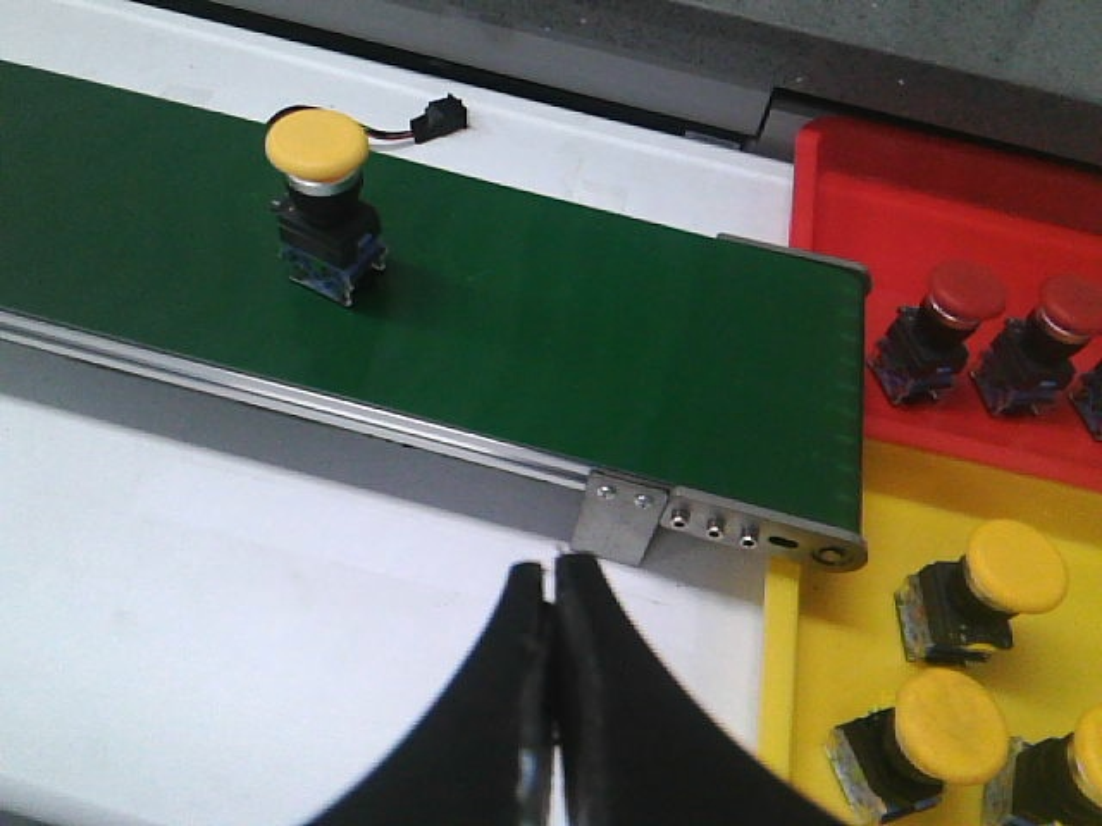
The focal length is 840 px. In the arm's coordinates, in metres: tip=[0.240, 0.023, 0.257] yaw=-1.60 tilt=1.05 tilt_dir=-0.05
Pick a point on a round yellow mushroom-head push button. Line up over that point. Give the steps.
Round yellow mushroom-head push button: pixel (1016, 568)
Going straight down, the gripper lands: below the picture
Gap right in the picture ≈ 0.183 m
Gap up in the picture ≈ 0.101 m
Picture right, in the arm's axes = (cos(yaw), sin(yaw)) = (cos(-1.60), sin(-1.60)) = (-0.029, -1.000)
Picture up, in the arm's axes = (-sin(yaw), cos(yaw)) = (1.000, -0.029)
Move = gap right * picture right + gap up * picture up = 0.183 * (-0.029, -1.000) + 0.101 * (1.000, -0.029) = (0.096, -0.186) m
New position = tip + move = (0.240, 0.023) + (0.096, -0.186) = (0.336, -0.163) m
Distance to move = sqrt(0.096^2 + (-0.186)^2) = 0.209 m
Lined up already (within 0.02 m)? 0.209 >= 0.02, so no
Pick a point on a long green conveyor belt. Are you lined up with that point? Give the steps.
Long green conveyor belt: pixel (534, 326)
Going straight down, the gripper lands: below the picture
Gap right in the picture ≈ 0.000 m
Gap up in the picture ≈ 0.218 m
Picture right, in the arm's axes = (cos(yaw), sin(yaw)) = (cos(-1.60), sin(-1.60)) = (-0.029, -1.000)
Picture up, in the arm's axes = (-sin(yaw), cos(yaw)) = (1.000, -0.029)
Move = gap right * picture right + gap up * picture up = 0.000 * (-0.029, -1.000) + 0.218 * (1.000, -0.029) = (0.218, -0.006) m
New position = tip + move = (0.240, 0.023) + (0.218, -0.006) = (0.458, 0.017) m
Distance to move = sqrt(0.218^2 + (-0.006)^2) = 0.218 m
Lined up (within 0.02 m)? 0.218 >= 0.02, so no
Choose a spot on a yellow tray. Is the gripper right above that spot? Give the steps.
Yellow tray: pixel (927, 499)
Going straight down, the gripper lands: below the picture
Gap right in the picture ≈ 0.195 m
Gap up in the picture ≈ 0.174 m
Picture right, in the arm's axes = (cos(yaw), sin(yaw)) = (cos(-1.60), sin(-1.60)) = (-0.029, -1.000)
Picture up, in the arm's axes = (-sin(yaw), cos(yaw)) = (1.000, -0.029)
Move = gap right * picture right + gap up * picture up = 0.195 * (-0.029, -1.000) + 0.174 * (1.000, -0.029) = (0.168, -0.200) m
New position = tip + move = (0.240, 0.023) + (0.168, -0.200) = (0.408, -0.177) m
Distance to move = sqrt(0.168^2 + (-0.200)^2) = 0.261 m
Lined up (within 0.02 m)? 0.261 >= 0.02, so no
